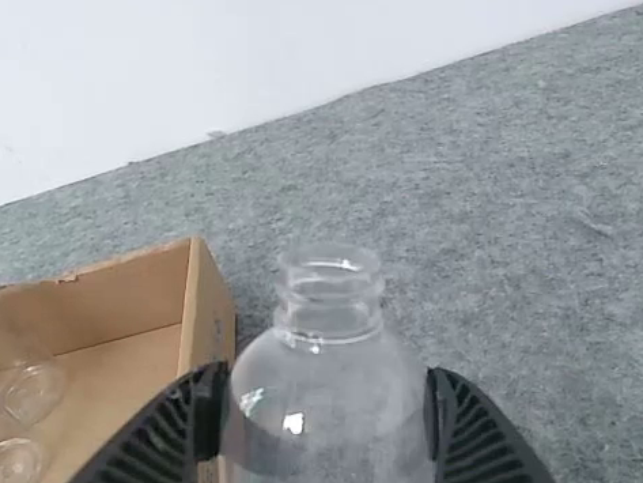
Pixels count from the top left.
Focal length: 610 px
Compute the norm of the vector from point 481,302 to point 488,347.
(1) 2.7 cm
(2) 9.7 cm
(3) 5.2 cm
1
Please tell me the depth of the uncapped bottle at 326,421 as seen from the camera.
(1) 10.9 cm
(2) 5.0 cm
1
depth of point 572,97
(1) 70.3 cm
(2) 121.9 cm
(3) 40.5 cm
(4) 211.6 cm
3
Determine whether point 570,387 is positioned farther from the camera than point 171,248.
(1) No
(2) Yes
1
depth check: point 488,347 vs point 386,253, which is farther
(1) point 488,347
(2) point 386,253
2
